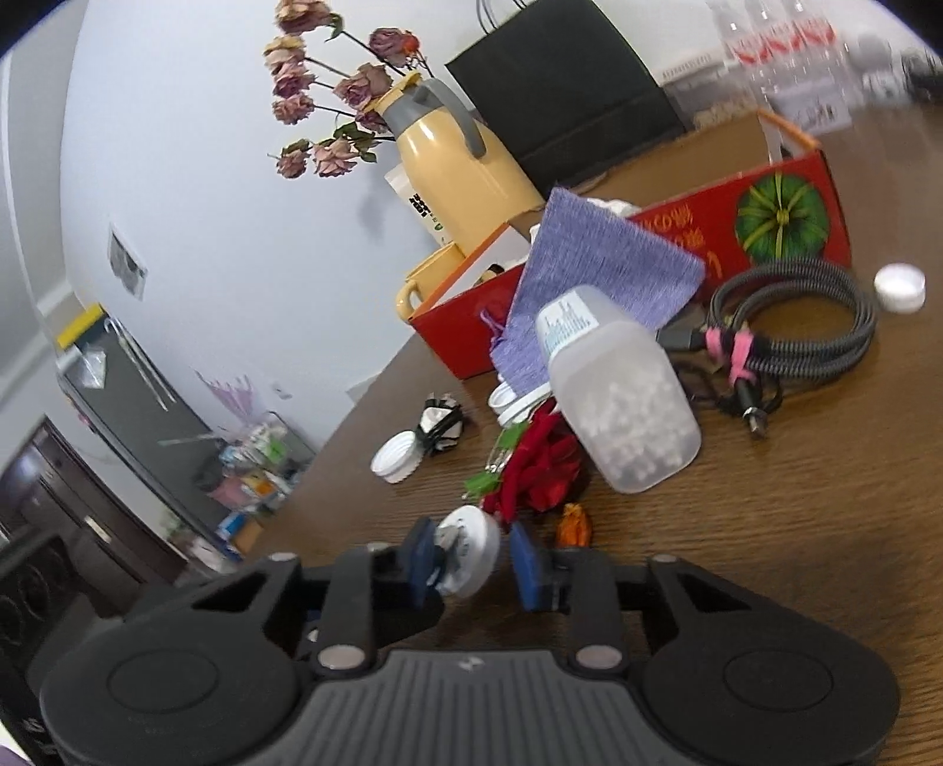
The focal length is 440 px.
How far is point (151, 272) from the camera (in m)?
1.443
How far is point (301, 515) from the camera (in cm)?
40.1
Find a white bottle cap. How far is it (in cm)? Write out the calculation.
Pixel: (398, 458)
Edge pixels: (380, 476), (418, 438)
Size in the image = √((418 - 380)² + (476 - 438)²) = 54 px
Real size ≈ 3.9 cm
Distance from the camera = focal length × real size / size in the image = 440 × 3.9 / 54 = 31.8 cm
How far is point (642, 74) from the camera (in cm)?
39.9
